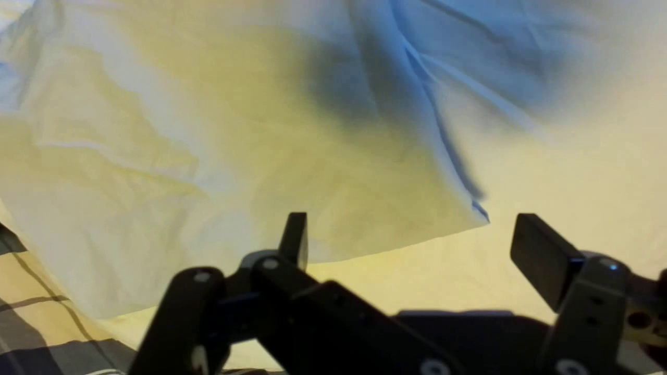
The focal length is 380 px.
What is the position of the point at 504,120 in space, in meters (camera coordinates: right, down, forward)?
(0.102, -0.042, 0.232)

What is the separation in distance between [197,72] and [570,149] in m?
0.24

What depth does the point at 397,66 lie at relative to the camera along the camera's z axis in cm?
22.6

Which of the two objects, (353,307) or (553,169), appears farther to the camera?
(553,169)

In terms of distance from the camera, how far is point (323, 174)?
26.0cm

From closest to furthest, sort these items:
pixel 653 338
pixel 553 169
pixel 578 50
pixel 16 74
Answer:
pixel 653 338, pixel 578 50, pixel 553 169, pixel 16 74

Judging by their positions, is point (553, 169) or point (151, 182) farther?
point (151, 182)

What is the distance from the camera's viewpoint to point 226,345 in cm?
11.3

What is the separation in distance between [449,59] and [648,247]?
0.19 m

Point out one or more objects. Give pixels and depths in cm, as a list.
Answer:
- pillowcase (250, 157): 26.4 cm

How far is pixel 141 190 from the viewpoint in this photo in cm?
29.1

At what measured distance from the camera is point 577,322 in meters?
0.08

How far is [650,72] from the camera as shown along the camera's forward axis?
0.22 metres

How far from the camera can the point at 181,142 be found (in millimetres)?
267

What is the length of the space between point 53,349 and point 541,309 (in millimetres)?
610

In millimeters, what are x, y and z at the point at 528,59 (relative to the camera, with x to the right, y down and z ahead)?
(109, -74, 219)

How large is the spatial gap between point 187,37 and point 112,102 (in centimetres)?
7.4

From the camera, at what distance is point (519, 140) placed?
237mm
